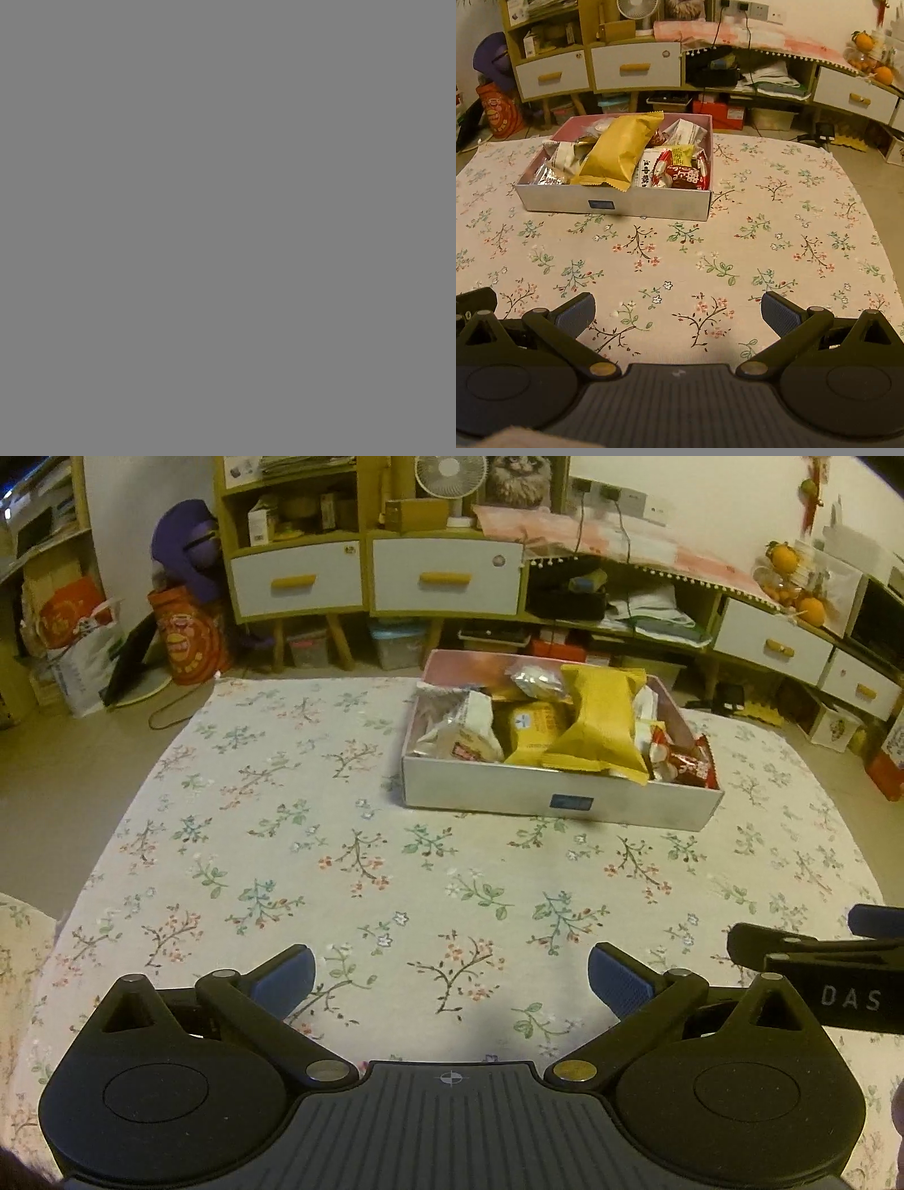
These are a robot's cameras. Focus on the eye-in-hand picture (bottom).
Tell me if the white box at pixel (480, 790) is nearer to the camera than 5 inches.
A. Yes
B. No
B. No
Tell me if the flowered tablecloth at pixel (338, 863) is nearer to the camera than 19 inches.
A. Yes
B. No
A. Yes
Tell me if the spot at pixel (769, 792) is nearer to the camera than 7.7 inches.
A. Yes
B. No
B. No
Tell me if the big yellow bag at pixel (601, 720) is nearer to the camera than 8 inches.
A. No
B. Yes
A. No
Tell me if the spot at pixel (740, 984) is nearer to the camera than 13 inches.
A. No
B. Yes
B. Yes
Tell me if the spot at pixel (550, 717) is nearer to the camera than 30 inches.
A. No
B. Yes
B. Yes
